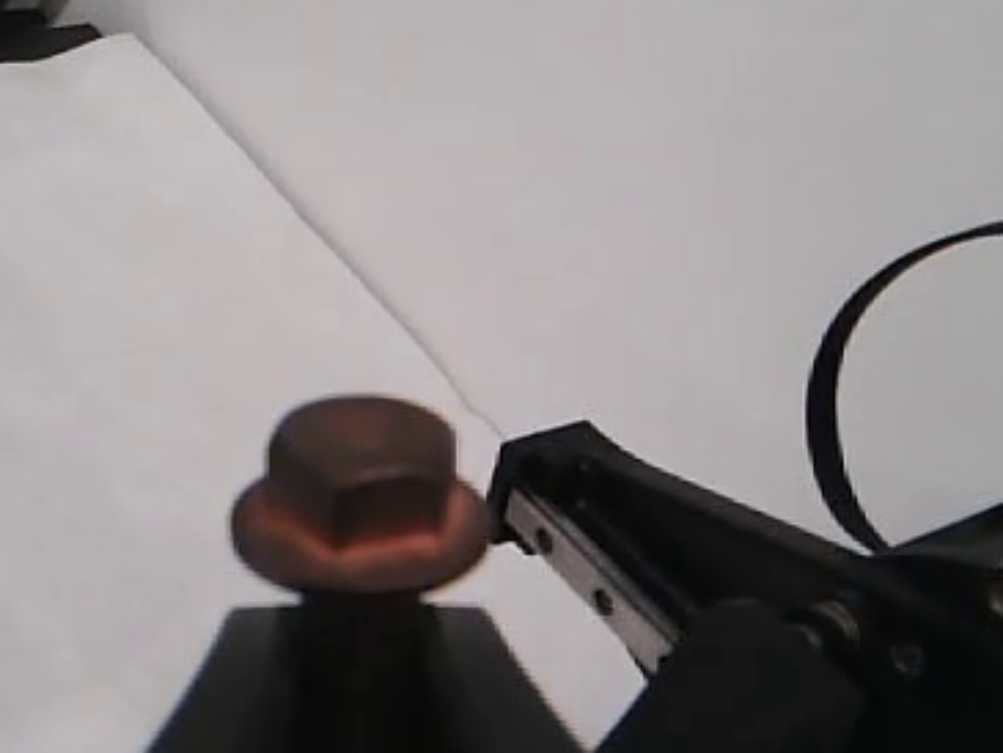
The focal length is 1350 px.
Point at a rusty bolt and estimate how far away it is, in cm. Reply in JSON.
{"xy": [377, 471], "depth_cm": 9.6}
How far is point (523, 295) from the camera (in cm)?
79.5
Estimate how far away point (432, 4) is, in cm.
76.5
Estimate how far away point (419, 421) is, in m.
0.10
